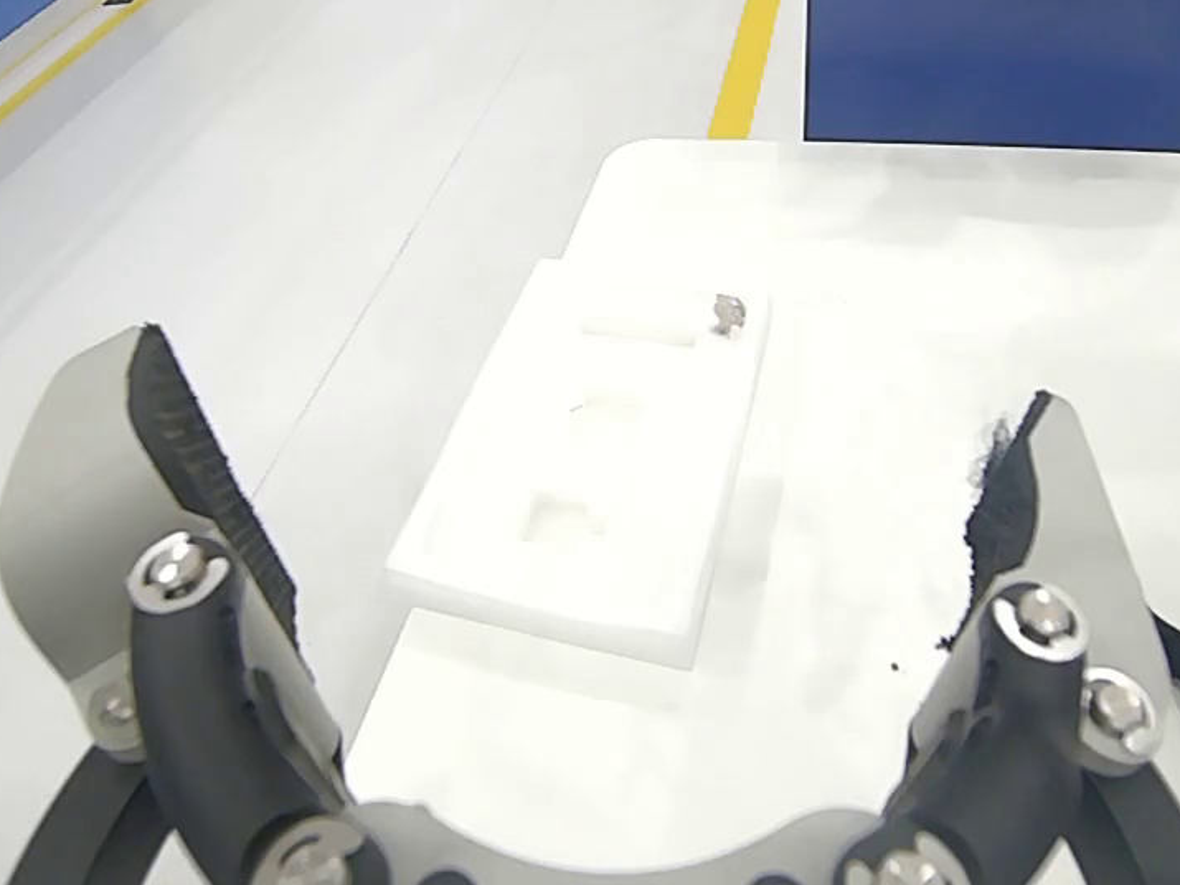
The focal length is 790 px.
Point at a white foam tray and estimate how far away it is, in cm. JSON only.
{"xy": [570, 509], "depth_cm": 52.4}
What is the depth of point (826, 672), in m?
0.46
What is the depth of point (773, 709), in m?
0.45
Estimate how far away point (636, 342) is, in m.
0.61
